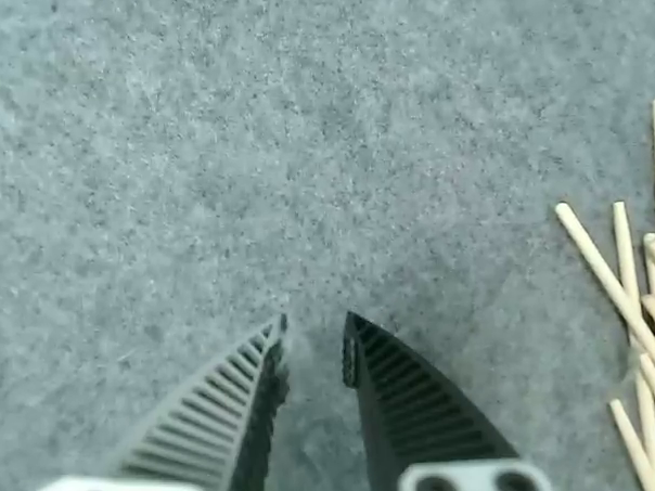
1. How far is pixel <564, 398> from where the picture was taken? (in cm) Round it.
Around 19 cm.
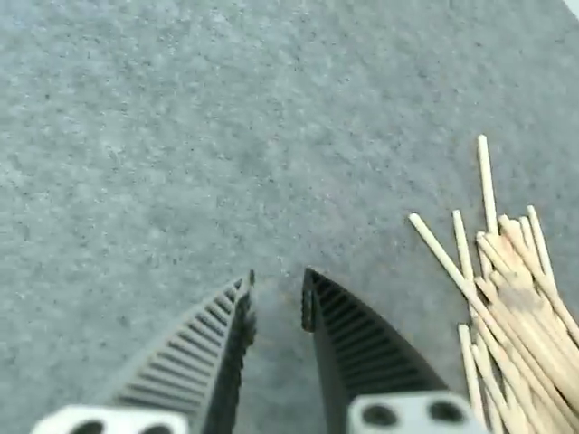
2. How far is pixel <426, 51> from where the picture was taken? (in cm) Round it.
Around 28 cm.
